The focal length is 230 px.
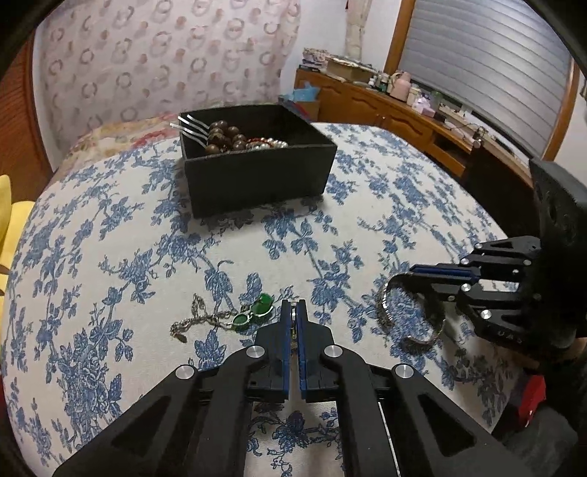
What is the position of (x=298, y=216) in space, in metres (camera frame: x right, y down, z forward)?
(0.005, -0.019, 0.200)

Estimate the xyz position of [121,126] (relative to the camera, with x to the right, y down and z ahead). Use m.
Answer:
(-0.970, -0.653, 0.896)

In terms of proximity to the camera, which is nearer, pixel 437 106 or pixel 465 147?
pixel 465 147

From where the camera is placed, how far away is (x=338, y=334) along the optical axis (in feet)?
0.439

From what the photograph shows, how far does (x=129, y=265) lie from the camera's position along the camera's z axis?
139mm

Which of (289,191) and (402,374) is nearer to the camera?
(402,374)

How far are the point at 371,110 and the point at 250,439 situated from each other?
5.680ft

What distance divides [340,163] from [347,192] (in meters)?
0.065

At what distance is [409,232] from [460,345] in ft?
0.410

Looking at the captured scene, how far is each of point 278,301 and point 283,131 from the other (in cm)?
21.2

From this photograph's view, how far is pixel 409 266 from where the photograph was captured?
18.3cm

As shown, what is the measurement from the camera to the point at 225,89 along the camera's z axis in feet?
5.485

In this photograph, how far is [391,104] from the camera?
3.978ft

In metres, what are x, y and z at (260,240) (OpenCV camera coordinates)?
(-0.025, 0.001, 0.176)

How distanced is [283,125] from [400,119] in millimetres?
1328

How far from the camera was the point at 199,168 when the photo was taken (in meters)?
0.145

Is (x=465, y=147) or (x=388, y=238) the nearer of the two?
(x=388, y=238)

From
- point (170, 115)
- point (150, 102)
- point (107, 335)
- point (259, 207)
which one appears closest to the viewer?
point (107, 335)

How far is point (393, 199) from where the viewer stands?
248 mm

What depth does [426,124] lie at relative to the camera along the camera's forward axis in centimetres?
106.5

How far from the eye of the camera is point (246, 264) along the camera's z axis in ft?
0.519

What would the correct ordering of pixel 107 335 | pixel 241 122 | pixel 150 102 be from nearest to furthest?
1. pixel 107 335
2. pixel 241 122
3. pixel 150 102

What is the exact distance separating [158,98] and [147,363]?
6.899 ft
